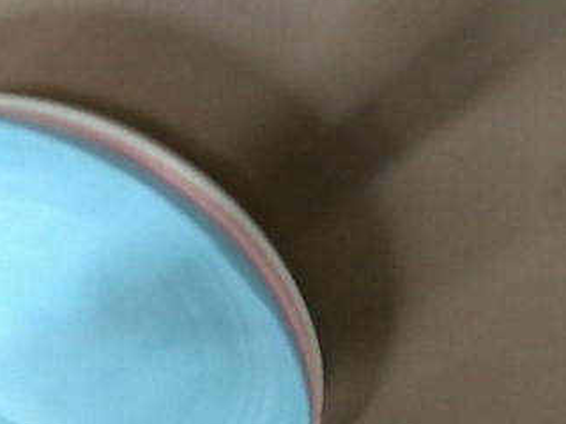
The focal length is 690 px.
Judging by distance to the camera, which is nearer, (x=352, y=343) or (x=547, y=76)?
(x=547, y=76)

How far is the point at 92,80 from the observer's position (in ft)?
0.707

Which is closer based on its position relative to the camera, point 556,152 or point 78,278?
point 556,152

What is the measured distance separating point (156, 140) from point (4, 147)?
0.151 feet

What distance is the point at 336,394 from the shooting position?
0.841 ft

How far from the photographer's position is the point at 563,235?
21.1cm

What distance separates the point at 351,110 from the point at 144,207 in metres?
0.068

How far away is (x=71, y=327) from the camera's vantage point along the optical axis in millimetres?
235

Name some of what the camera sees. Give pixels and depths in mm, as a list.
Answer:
- blue plate [16,340]: 243 mm

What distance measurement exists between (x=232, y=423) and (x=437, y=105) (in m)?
0.128

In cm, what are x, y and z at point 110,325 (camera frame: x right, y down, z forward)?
(-5.9, 3.9, 23.2)

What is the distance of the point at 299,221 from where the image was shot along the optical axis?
0.224m

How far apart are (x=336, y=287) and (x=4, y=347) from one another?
0.122 metres

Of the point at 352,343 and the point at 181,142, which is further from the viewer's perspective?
the point at 352,343

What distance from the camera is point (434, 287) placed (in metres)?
0.228

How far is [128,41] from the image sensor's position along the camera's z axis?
207 mm

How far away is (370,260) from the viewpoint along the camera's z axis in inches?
8.93

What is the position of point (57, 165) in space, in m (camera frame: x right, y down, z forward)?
(-0.068, -0.014, 0.204)
